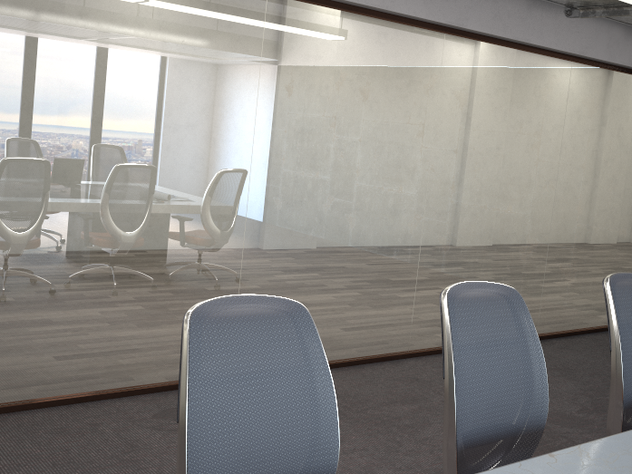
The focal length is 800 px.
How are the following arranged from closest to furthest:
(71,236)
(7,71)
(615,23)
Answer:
(7,71), (71,236), (615,23)

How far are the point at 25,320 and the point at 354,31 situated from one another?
8.84 ft

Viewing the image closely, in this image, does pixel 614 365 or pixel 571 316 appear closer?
pixel 614 365

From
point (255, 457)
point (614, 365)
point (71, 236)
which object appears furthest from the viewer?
point (71, 236)

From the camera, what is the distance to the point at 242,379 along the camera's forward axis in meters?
2.08

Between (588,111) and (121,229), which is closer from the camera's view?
(121,229)

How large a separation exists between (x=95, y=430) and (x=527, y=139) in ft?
13.4

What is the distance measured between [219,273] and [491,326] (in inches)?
97.9

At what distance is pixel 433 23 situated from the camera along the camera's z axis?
18.3 feet

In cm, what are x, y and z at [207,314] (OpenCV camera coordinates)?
(-28, 20, 208)

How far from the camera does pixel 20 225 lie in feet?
13.5

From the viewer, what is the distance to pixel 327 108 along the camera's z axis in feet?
17.0

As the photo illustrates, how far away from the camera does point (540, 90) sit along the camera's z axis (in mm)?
6487

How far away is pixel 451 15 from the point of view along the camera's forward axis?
18.2 feet

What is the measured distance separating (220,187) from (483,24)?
93.8 inches

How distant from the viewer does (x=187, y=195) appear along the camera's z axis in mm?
4664

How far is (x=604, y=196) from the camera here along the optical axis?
7.29 metres

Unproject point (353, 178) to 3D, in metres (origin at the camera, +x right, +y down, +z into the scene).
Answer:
(0.25, -0.40, 5.42)

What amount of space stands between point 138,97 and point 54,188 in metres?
0.67

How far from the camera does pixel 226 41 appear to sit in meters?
4.64

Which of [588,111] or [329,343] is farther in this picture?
[588,111]

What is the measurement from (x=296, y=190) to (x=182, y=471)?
331cm

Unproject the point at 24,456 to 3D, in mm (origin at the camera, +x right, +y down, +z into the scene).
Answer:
(-1338, 1007, 3748)
